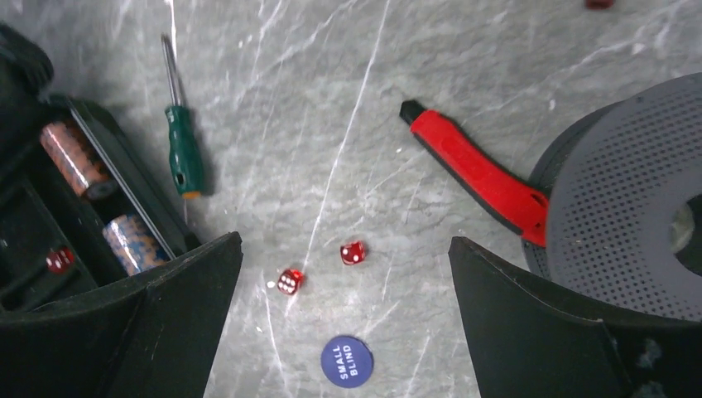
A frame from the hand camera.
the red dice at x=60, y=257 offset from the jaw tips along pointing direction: 9.7 centimeters
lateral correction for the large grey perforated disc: Right 17.7 centimeters
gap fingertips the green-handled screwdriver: 23.6 centimeters
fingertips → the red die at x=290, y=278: 18.6 centimeters
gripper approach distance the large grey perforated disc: 7.3 centimeters
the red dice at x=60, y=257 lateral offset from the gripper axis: Left 28.8 centimeters
